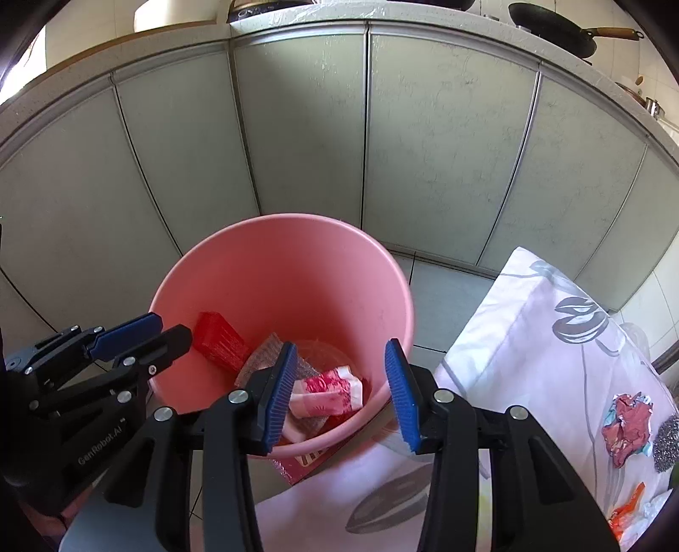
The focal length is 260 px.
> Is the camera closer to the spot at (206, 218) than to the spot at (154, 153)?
nope
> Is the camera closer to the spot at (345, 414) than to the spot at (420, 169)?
yep
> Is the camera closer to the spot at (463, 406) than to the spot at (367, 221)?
yep
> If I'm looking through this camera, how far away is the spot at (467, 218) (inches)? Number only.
26.5
